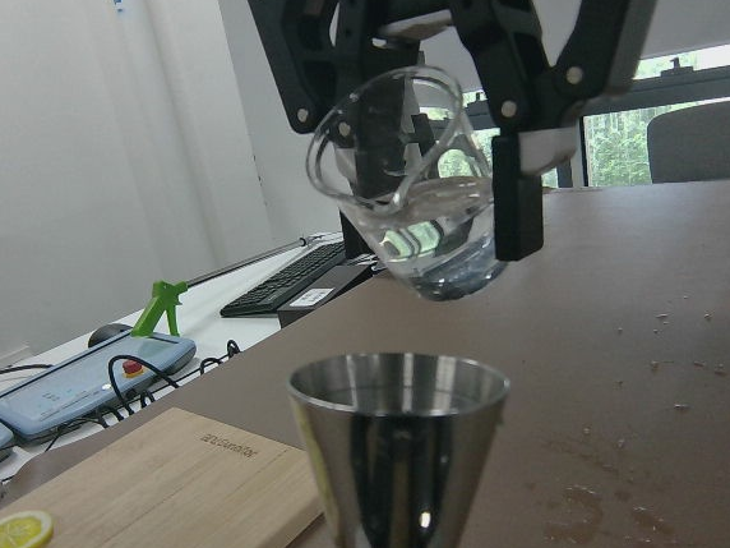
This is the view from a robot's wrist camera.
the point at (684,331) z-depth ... 60 centimeters
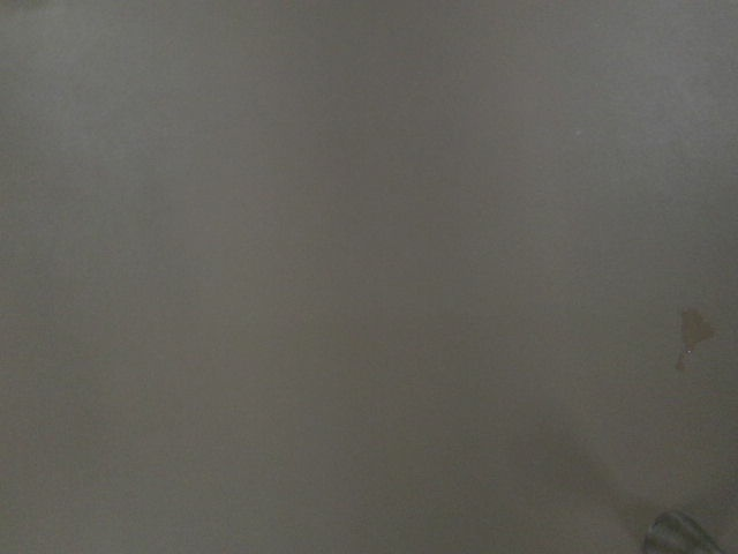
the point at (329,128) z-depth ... 42 centimeters
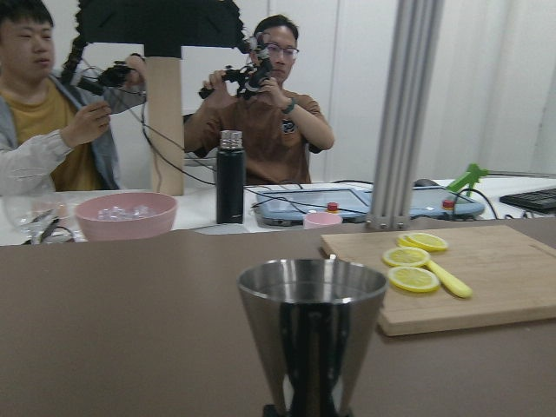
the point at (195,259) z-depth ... 57 centimeters
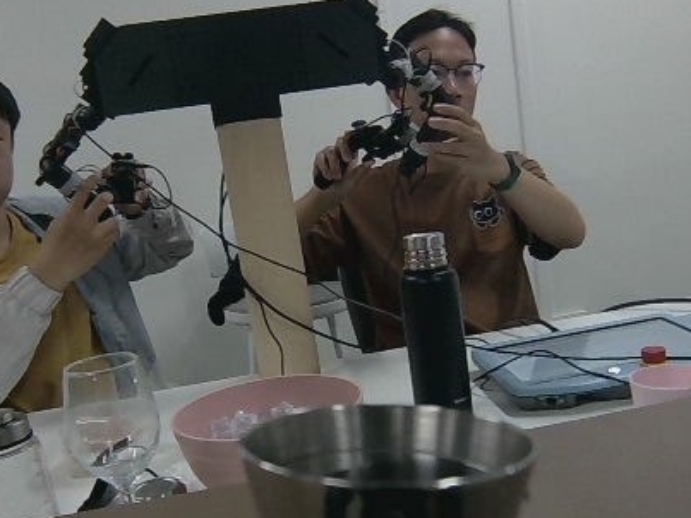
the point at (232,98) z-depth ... 116 centimeters
